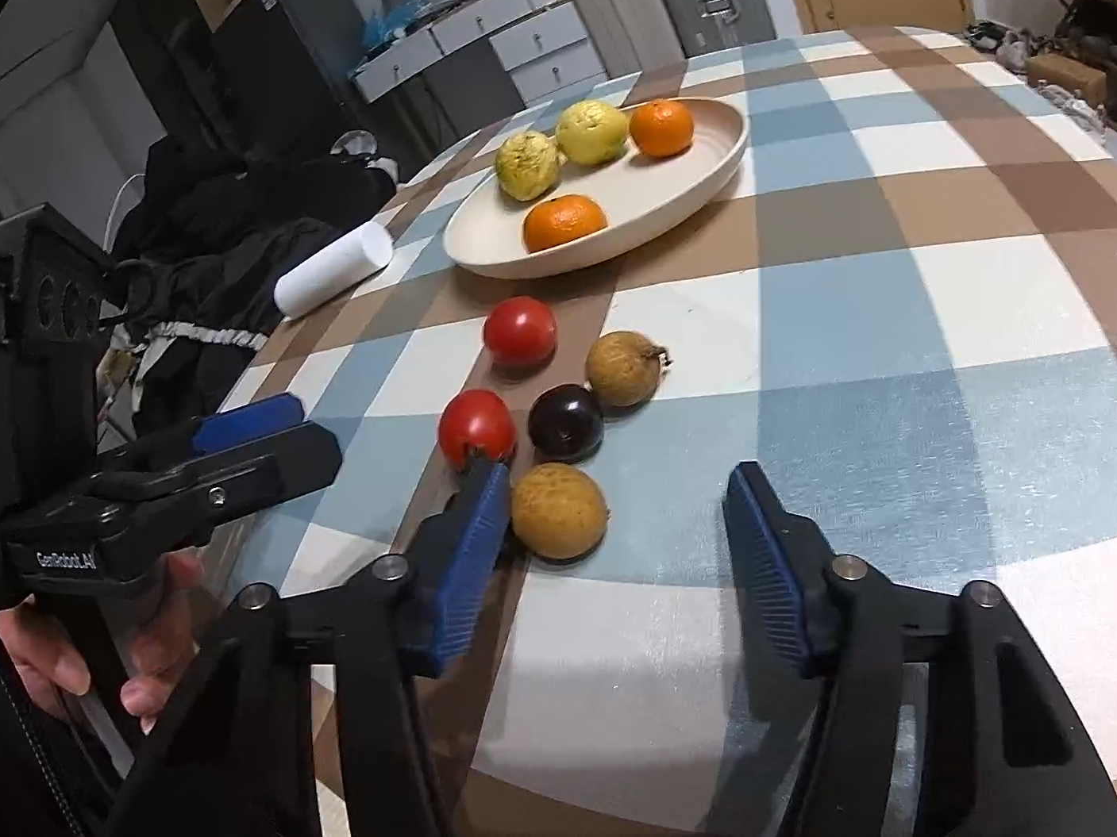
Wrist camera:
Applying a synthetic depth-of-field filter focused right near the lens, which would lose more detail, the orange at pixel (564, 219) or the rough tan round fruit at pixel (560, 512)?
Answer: the orange
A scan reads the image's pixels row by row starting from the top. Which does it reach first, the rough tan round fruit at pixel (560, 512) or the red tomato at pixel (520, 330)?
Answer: the red tomato
